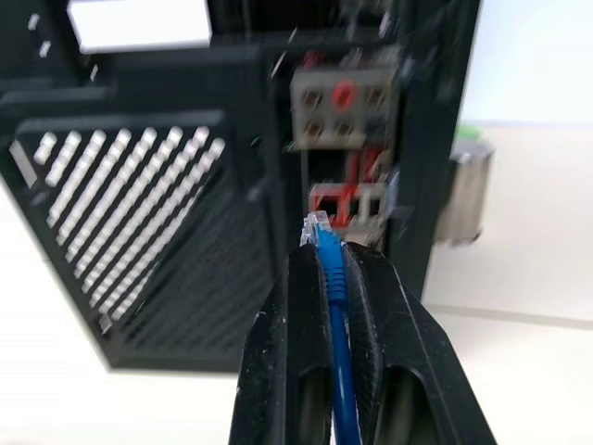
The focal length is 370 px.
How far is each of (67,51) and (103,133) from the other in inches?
1.19

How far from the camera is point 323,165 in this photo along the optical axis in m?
0.153

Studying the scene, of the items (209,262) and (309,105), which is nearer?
(309,105)

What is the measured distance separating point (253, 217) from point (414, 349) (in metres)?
0.113

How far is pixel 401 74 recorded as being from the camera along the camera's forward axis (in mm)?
129

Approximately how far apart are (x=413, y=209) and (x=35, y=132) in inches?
6.29

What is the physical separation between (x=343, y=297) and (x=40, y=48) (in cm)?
13.5

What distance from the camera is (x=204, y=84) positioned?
13.0 cm

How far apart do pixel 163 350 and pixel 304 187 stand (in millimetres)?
143

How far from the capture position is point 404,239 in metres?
0.169

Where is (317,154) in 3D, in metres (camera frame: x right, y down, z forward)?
(0.011, -0.028, 0.150)

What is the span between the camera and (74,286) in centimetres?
19.8

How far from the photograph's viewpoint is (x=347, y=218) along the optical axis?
165mm

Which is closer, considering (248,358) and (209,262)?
(248,358)

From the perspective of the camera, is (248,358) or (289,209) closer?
(248,358)

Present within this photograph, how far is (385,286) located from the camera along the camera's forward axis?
71mm

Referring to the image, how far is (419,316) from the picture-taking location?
0.066 m

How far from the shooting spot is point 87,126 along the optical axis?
0.465 ft

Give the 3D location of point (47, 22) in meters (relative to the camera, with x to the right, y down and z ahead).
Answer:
(-0.082, -0.067, 0.122)

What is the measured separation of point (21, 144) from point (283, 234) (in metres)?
0.116

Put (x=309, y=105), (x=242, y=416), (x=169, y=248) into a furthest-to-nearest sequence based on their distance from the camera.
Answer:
(x=169, y=248) → (x=309, y=105) → (x=242, y=416)

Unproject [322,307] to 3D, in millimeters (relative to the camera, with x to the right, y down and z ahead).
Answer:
(6, 16, 67)

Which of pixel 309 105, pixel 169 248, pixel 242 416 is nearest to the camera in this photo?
pixel 242 416
